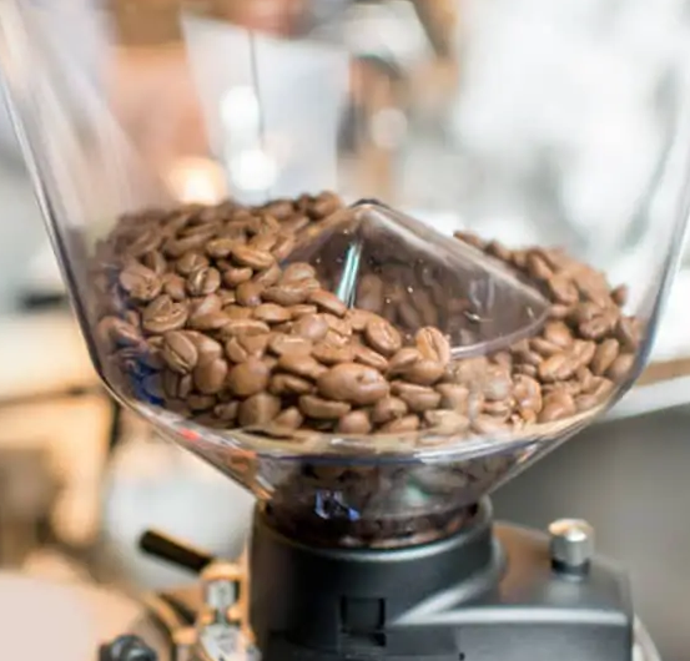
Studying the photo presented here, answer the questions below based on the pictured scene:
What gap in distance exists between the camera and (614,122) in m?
0.65

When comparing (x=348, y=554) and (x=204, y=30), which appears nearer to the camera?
(x=348, y=554)

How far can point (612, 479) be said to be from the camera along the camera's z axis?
79 centimetres

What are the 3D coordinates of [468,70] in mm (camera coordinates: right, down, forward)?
(82, -173, 1006)

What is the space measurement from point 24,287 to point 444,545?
3.00ft

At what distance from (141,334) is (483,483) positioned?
4.7 inches

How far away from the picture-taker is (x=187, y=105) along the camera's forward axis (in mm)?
646

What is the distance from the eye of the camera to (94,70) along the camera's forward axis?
0.57 metres

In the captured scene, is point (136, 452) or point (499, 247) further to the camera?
point (136, 452)

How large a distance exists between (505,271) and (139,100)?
7.5 inches

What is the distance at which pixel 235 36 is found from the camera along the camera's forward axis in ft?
2.11

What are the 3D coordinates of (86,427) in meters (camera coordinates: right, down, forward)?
(-0.18, 0.07, 1.01)

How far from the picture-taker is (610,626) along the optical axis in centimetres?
48

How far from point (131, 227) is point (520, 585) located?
0.60 feet

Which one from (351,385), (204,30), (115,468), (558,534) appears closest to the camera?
(351,385)

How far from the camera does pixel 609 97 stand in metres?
0.68

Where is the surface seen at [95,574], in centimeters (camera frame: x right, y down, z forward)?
(-14, 13, 81)

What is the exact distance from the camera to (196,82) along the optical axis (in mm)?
644

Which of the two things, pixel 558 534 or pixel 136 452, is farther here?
pixel 136 452

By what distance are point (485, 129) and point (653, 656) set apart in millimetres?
510

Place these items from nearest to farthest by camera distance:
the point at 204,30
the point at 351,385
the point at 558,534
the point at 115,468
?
the point at 351,385
the point at 558,534
the point at 204,30
the point at 115,468

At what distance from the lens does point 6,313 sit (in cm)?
129

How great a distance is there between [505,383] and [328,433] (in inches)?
2.3
